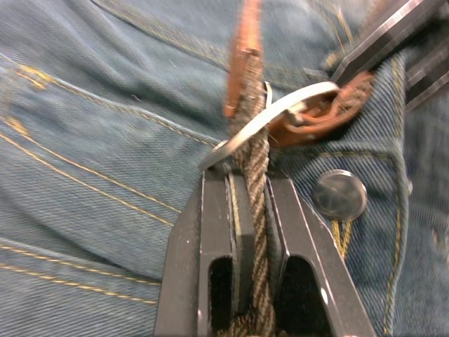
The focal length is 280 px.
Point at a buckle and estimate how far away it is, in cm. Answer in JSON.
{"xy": [286, 102], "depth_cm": 7.5}
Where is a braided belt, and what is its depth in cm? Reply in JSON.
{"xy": [259, 238], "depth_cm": 6.4}
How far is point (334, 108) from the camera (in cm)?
8.8
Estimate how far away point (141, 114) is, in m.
0.115
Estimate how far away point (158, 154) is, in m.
0.105
